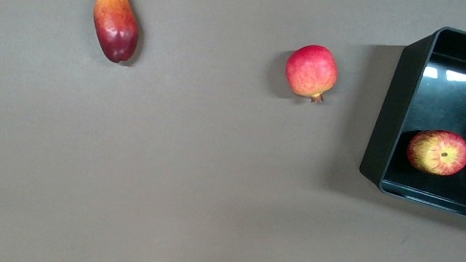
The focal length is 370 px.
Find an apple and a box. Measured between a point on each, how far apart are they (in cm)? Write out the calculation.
Apple: pixel (436, 151), depth ≈ 55.2 cm
Box: pixel (434, 94), depth ≈ 60.1 cm
Offset in the image plane ≈ 9.8 cm
Depth offset = 60.1 - 55.2 = 4.9 cm
Straight-line distance = √(offset in the image plane² + depth offset²) = √(9.8² + 4.9²) = 11.0 cm
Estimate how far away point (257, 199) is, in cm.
65.1
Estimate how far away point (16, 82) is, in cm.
66.2
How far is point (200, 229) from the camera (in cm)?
66.9
